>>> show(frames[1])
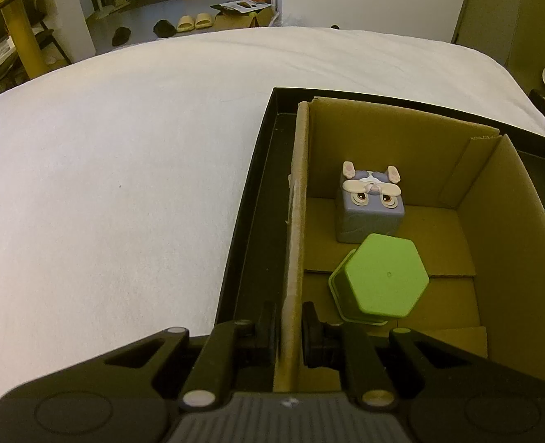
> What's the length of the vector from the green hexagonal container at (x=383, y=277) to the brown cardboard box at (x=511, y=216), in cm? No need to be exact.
11
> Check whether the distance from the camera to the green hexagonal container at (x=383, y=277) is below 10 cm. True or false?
false
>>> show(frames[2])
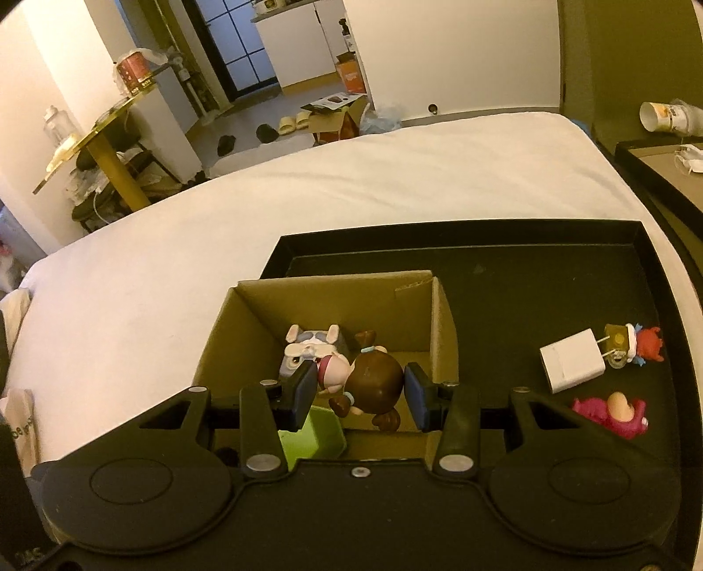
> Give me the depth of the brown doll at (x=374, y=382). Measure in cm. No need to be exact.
13
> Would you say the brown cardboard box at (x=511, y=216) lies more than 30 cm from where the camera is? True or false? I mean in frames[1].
false
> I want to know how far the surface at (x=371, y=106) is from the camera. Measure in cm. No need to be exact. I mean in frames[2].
132
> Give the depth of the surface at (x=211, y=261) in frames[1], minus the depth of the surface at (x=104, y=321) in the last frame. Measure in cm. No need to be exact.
-20
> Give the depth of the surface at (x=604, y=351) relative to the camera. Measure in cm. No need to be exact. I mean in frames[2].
20
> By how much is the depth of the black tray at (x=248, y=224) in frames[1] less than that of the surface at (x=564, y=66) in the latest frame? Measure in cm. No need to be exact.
74
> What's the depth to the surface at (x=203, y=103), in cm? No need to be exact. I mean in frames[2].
247
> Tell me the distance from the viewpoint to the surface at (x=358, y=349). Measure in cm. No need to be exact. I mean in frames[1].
8
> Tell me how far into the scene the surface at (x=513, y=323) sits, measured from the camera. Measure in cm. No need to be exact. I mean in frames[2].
26
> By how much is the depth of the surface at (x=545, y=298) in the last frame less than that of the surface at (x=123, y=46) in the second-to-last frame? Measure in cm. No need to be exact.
120
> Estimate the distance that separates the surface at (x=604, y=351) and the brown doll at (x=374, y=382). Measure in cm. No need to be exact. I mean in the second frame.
20
